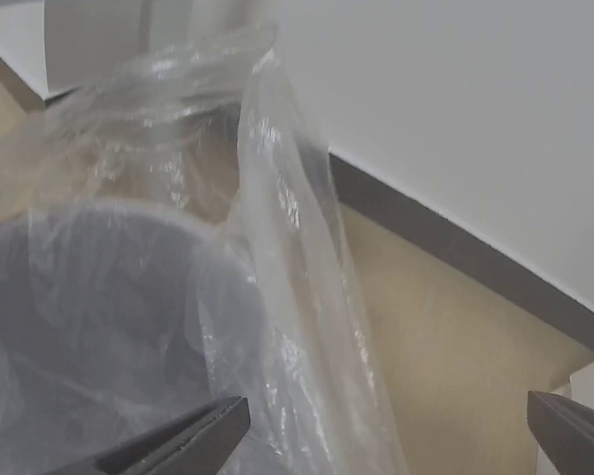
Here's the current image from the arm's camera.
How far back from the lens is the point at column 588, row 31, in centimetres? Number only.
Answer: 23.4
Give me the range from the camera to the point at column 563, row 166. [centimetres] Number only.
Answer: 34.5
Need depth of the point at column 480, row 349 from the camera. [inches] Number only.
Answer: 16.9
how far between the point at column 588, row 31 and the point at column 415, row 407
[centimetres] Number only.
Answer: 58.6
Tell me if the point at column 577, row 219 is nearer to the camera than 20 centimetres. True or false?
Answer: False.
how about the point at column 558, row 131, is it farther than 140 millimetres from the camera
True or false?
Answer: True.
